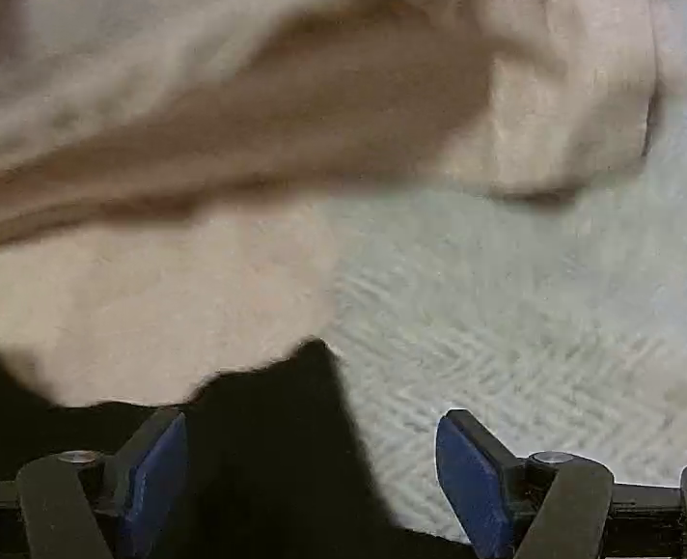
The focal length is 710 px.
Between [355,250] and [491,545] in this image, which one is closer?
[491,545]

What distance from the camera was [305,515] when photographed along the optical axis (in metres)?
0.139

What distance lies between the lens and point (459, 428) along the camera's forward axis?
117 millimetres

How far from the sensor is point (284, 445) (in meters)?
0.154

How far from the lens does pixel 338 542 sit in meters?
0.134

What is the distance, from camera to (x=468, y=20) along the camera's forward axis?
0.185 meters

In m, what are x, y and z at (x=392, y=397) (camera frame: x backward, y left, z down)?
(-0.169, -0.012, 0.028)

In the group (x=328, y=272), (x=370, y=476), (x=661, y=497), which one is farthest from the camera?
(x=328, y=272)

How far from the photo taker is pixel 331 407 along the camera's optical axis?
0.550ft

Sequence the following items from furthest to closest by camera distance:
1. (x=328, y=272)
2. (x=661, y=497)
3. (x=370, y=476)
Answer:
(x=328, y=272) → (x=370, y=476) → (x=661, y=497)

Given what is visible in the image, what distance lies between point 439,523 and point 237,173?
131 mm

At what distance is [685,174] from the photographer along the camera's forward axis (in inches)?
7.02

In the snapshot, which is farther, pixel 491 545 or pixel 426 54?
pixel 426 54

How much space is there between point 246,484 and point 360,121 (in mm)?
110

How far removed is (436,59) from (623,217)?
67mm

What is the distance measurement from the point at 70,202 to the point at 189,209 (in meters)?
0.044

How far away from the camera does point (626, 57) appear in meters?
0.180

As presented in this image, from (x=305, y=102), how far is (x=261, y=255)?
0.047 m

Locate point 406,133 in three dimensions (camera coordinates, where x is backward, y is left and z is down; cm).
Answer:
(-20.7, -1.9, -4.3)

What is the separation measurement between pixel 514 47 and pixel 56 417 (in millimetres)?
162

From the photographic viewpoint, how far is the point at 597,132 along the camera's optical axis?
184 mm

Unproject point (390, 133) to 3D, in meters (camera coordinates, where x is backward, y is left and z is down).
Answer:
(-0.207, -0.014, -0.043)
